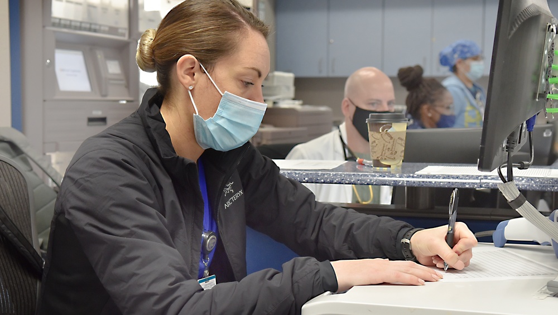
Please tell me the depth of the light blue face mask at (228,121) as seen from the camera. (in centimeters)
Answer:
144.8 centimeters
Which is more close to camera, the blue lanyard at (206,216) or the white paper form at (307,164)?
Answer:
the blue lanyard
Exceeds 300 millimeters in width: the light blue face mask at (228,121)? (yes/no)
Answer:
no
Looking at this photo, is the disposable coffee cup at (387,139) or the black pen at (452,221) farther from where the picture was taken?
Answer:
the disposable coffee cup
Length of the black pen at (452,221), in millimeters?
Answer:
125 millimeters
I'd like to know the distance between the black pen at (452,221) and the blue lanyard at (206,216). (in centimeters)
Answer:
41.4 centimeters
